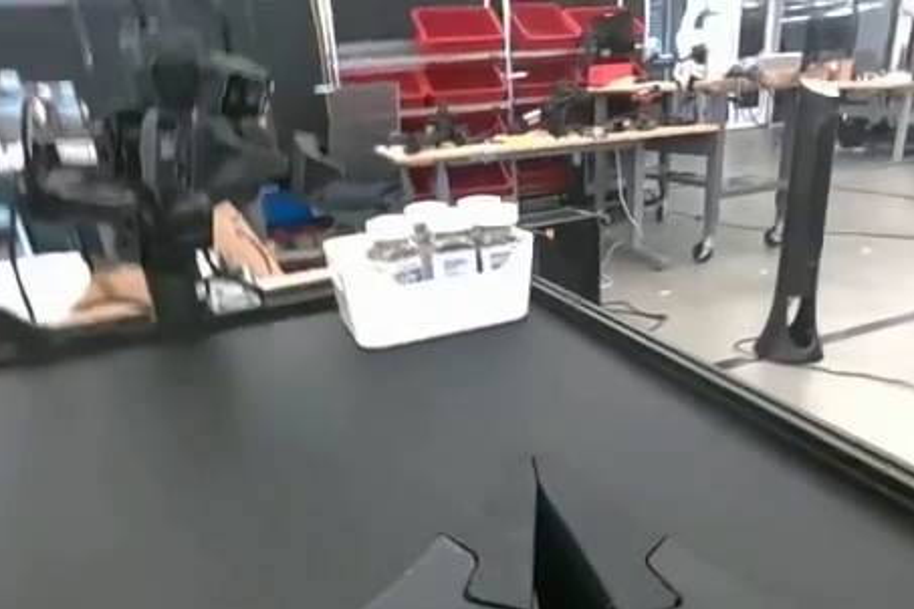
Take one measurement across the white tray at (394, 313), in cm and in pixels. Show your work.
Real size ≈ 19.2 cm
Edge pixels: (336, 292), (530, 287)
Size in pixels = √((530 - 336)² + (292 - 287)²) = 194 px
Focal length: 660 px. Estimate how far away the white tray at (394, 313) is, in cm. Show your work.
Distance = focal length × real size / size in pixels = 660 × 19.2 / 194 = 65.3 cm
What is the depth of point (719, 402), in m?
0.47
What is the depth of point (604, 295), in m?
3.52
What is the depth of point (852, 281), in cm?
335.0
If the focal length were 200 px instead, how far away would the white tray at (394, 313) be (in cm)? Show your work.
Distance = focal length × real size / size in pixels = 200 × 19.2 / 194 = 19.8 cm
